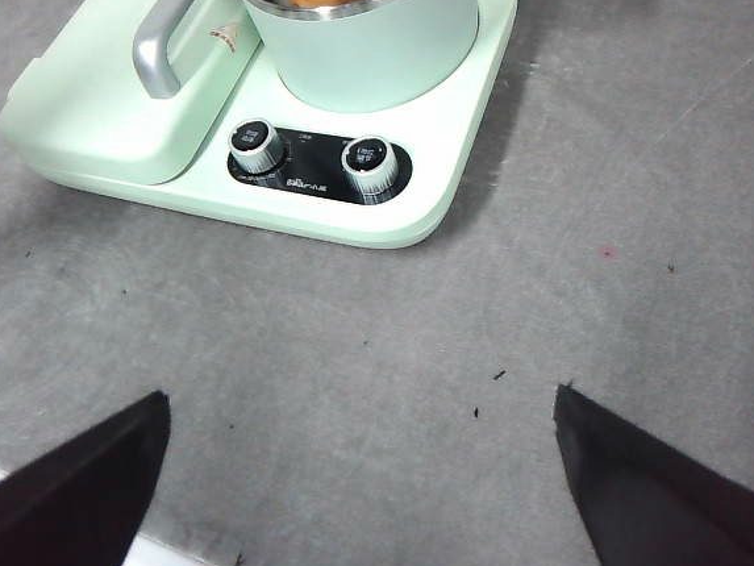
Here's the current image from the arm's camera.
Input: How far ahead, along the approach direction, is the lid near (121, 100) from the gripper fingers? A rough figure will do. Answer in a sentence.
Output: The approach-axis offset between the TCP and the lid near (121, 100) is 13 in.
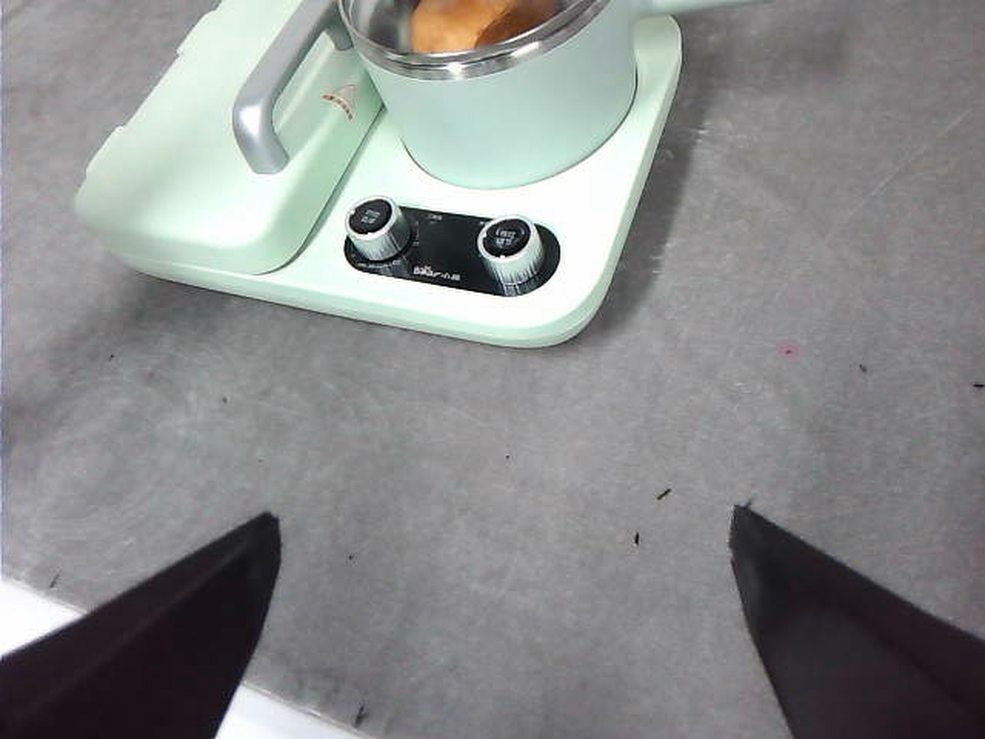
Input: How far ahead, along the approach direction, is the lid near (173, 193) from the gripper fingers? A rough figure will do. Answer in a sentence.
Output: The approach-axis offset between the TCP and the lid near (173, 193) is 13 in.
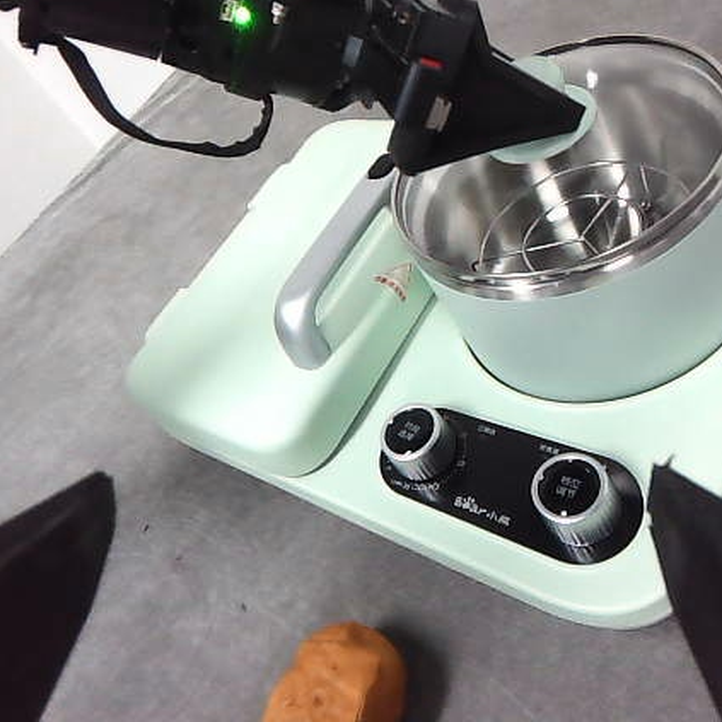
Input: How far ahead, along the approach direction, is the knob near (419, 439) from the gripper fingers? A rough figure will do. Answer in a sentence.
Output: The approach-axis offset between the TCP and the knob near (419, 439) is 9 in.
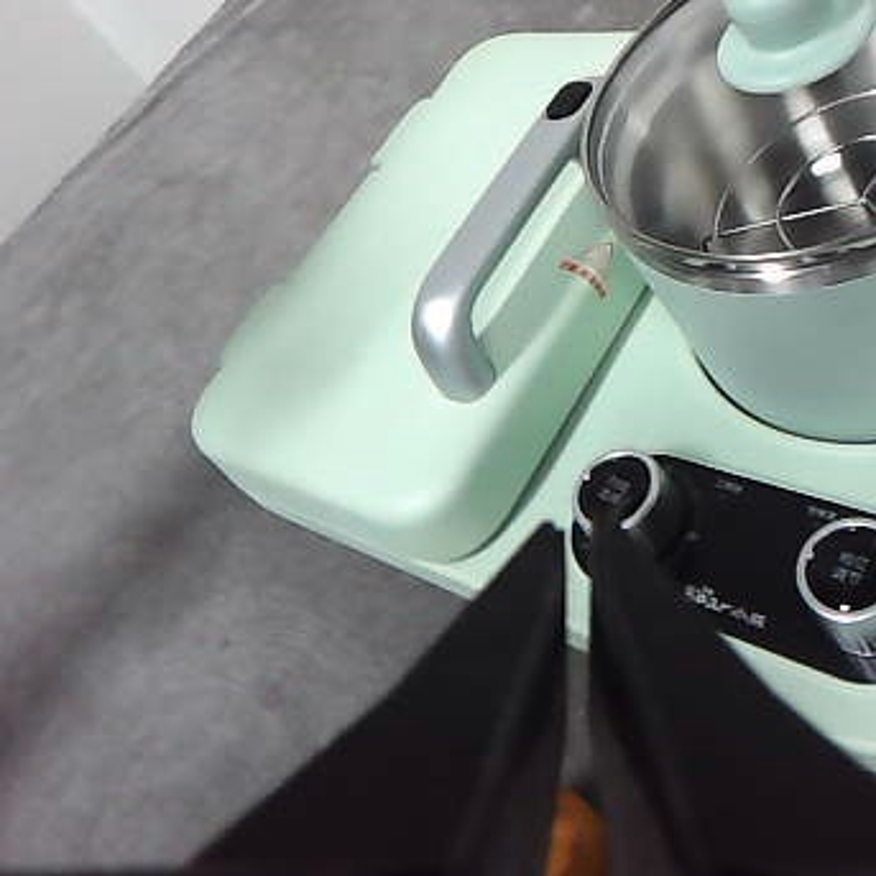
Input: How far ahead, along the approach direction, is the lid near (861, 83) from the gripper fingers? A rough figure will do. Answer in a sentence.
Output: The approach-axis offset between the TCP and the lid near (861, 83) is 10 in.
